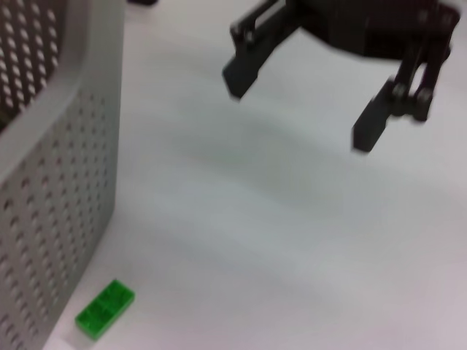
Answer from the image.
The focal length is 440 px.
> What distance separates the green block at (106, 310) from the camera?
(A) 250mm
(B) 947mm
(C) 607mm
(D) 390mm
A
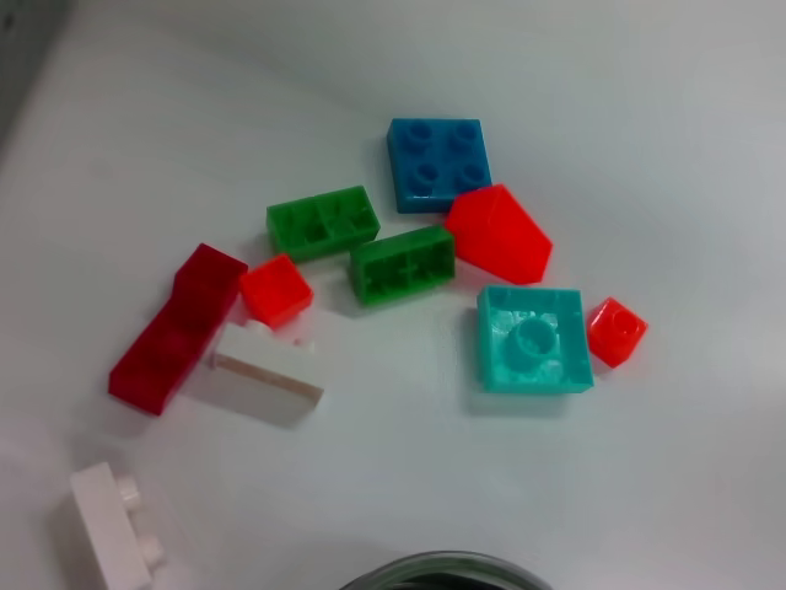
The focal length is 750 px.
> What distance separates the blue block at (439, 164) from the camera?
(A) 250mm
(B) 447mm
A
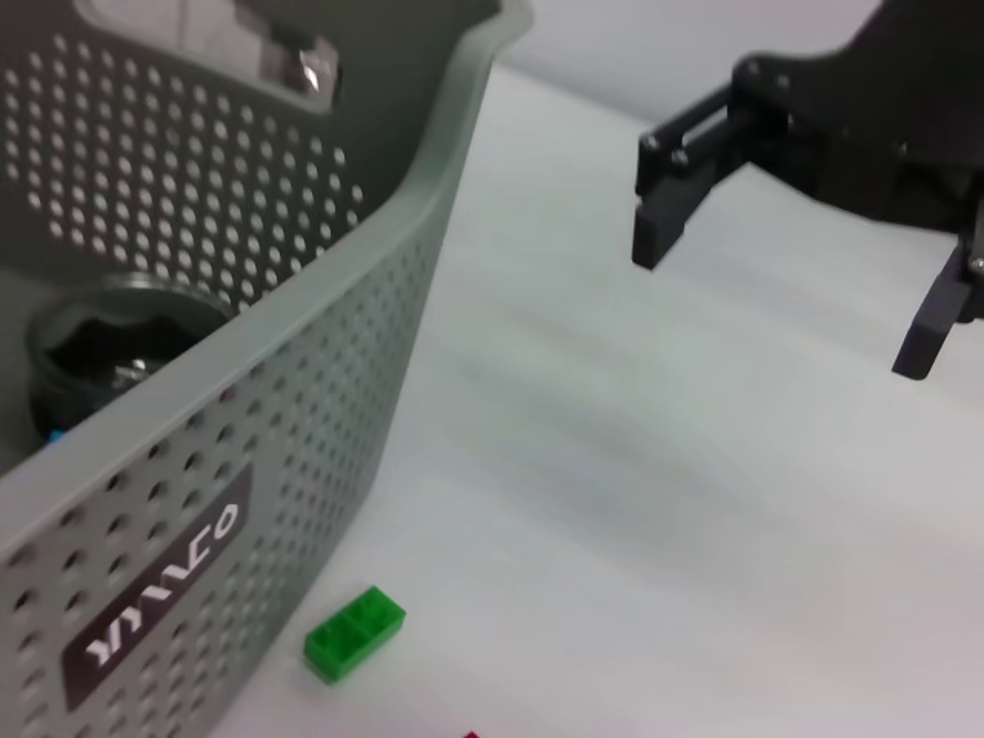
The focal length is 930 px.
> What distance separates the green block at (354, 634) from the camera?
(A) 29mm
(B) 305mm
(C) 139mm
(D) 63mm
B
